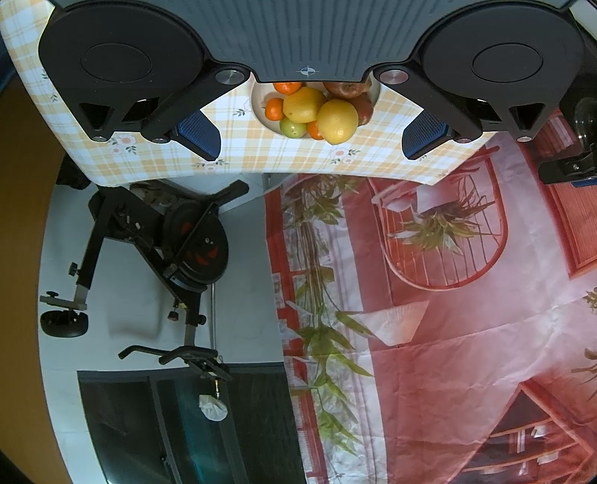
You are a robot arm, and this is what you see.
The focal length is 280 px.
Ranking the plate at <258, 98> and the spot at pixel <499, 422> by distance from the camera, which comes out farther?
The spot at pixel <499, 422>.

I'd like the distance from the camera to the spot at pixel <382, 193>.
Approx. 0.916 m.

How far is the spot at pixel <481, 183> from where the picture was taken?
Approx. 0.707 m.

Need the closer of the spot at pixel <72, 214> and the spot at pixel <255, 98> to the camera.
The spot at pixel <255, 98>.

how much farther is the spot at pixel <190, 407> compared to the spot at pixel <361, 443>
Approx. 0.664 m.

